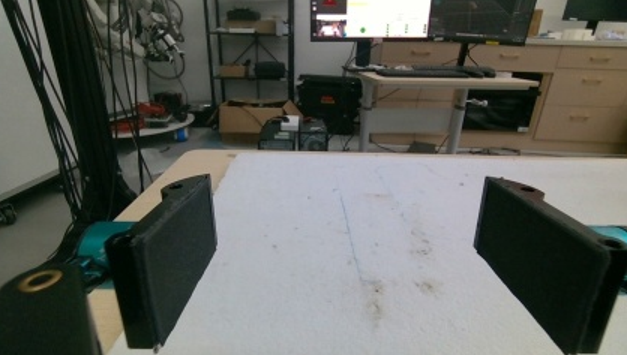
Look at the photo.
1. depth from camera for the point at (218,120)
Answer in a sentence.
Measured from the camera, the point at (218,120) is 9.3 feet away.
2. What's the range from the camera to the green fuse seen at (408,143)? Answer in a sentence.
I don't see a green fuse.
